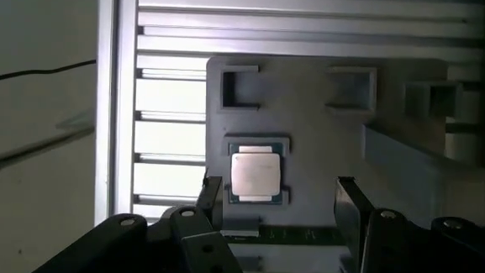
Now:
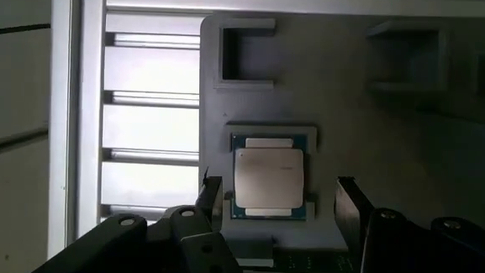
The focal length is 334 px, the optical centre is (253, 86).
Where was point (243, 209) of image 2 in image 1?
[237, 196]
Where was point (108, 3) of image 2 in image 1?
[138, 47]
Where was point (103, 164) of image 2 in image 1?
[135, 165]
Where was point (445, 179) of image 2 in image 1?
[382, 174]
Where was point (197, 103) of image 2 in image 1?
[204, 120]
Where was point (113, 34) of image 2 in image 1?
[142, 69]
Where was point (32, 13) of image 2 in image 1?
[41, 24]
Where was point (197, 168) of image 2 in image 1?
[204, 167]
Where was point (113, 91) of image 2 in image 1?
[141, 111]
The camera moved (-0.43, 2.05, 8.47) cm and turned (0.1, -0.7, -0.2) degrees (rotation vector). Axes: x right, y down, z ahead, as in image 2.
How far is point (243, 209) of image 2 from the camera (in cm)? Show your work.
In image 1: (237, 196)
Lens distortion: small
With the camera's turn undone = (237, 196) rotated by (-0.1, 0.7, 0.2) degrees = (241, 197)
Shift in y = 197 − 209 = -12 px
Pixels from centre = 197 − 86 = 111 px
Depth = (focal length × move down − pixels from centre × move ahead) / shift = (334 × 2.05 − 111 × 8.47) / (-12) = (684.7 − 940.17) / (-12) = -255.47 / (-12) = 21.3 cm
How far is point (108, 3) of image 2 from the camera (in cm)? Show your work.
In image 1: (138, 47)
Lens distortion: small
With the camera's turn undone = (138, 47) rotated by (-0.1, 0.7, 0.2) degrees = (143, 47)
Shift in y = 47 − 3 = 44 px
Pixels from centre = 47 − 86 = -39 px
Depth = (focal length × move down − pixels from centre × move ahead) / shift = (334 × 2.05 − (-39) × 8.47) / 44 = (684.7 − (-330.33)) / 44 = 1015.03 / 44 = 23.1 cm
